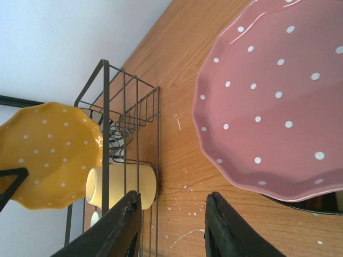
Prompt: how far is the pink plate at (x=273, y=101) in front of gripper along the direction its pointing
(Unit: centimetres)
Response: Around 11.8 centimetres

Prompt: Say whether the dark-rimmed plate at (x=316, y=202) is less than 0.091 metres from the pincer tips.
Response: No

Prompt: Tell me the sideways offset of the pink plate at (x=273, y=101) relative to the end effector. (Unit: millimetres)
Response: Right by 94 millimetres

